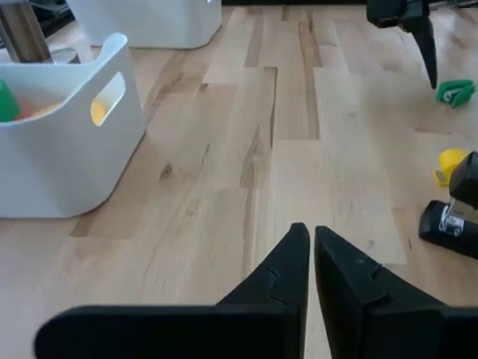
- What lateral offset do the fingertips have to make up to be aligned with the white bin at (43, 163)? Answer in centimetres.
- Around 14.9cm to the left.
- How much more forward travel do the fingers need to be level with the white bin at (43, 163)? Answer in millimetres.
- Around 82mm to go.
